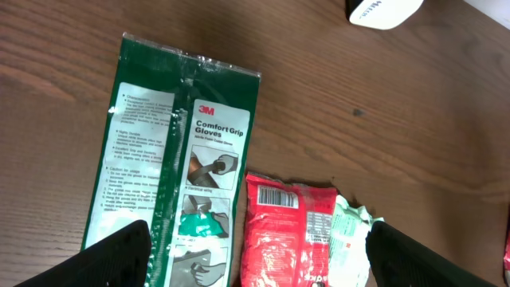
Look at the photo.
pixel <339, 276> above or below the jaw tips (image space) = Below
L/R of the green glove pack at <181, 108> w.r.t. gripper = Left
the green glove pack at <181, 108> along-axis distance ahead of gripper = 17.0 cm
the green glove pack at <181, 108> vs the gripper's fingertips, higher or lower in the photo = Higher
